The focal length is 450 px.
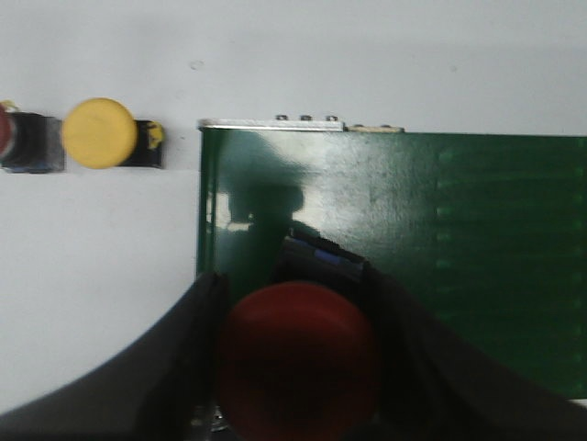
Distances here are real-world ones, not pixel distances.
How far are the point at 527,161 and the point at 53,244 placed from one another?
0.30 meters

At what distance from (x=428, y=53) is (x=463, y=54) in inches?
0.96

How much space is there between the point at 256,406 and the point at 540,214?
0.682 feet

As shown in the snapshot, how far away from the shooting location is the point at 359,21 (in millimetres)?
316

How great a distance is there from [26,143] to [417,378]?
26.7 centimetres

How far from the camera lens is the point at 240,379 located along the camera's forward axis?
99 millimetres

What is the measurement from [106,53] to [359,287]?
0.27 metres

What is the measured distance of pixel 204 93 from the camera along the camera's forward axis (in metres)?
0.31

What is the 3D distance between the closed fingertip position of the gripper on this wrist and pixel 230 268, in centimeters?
13.0

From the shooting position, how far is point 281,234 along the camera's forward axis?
0.24 m

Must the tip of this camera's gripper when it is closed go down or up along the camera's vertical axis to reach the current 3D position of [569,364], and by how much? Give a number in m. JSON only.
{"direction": "down", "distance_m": 0.054}

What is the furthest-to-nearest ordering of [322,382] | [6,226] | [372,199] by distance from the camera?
[6,226] → [372,199] → [322,382]

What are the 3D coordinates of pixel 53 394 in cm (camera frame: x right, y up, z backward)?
(-3.3, -2.6, -6.2)

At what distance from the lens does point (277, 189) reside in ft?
0.80

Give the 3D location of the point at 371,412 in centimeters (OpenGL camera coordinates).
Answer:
(1.7, -4.7, -10.1)

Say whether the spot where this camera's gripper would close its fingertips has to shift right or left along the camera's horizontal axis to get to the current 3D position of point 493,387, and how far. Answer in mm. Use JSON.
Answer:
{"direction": "right", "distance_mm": 29}

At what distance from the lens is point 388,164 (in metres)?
0.24

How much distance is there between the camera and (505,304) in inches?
9.66

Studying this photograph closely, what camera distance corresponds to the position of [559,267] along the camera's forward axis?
246 millimetres

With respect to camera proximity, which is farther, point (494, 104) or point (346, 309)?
point (494, 104)

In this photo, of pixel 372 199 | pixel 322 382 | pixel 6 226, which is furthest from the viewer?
pixel 6 226

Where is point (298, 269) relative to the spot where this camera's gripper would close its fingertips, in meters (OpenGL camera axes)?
(0.002, 0.013, -0.017)

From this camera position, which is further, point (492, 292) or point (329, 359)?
point (492, 292)

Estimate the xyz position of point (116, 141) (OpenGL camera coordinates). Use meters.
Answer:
(-0.093, 0.031, -0.236)

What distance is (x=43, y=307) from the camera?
307 mm

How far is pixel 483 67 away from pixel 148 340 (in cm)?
30.8
